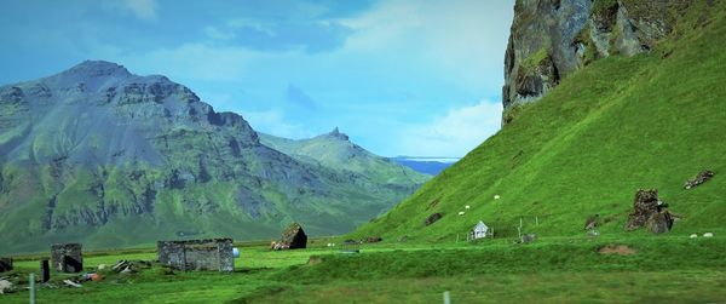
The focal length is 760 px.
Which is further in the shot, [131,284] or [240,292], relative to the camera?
[131,284]

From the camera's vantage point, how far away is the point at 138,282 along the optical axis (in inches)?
2997

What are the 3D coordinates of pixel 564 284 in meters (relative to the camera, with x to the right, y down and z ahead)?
(14.13, 9.25, 53.22)

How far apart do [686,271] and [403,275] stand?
23476mm

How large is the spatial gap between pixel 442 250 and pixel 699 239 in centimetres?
2366

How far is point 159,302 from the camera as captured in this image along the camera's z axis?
2237 inches

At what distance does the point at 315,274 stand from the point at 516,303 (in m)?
27.9

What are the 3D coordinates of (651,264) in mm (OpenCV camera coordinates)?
(23093, 9005, 60719)

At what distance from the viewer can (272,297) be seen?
57156 mm

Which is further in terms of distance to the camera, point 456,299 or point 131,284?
point 131,284

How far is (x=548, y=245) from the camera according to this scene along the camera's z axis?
7031cm

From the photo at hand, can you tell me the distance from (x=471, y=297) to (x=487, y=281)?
8029 mm

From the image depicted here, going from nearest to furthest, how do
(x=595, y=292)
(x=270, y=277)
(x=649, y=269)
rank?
1. (x=595, y=292)
2. (x=649, y=269)
3. (x=270, y=277)

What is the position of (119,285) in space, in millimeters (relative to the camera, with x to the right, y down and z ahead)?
(-23557, 12860, 73312)

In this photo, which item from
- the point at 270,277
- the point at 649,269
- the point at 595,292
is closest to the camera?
the point at 595,292

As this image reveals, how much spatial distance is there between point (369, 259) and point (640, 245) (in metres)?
24.7

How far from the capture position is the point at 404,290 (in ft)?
186

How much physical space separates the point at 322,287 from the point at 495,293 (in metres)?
16.3

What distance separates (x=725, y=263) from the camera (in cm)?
5841

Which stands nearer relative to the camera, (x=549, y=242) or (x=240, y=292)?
(x=240, y=292)

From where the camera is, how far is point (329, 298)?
5428 cm

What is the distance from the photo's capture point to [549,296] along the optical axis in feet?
158

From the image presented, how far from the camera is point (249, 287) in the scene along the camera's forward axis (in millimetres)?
64438
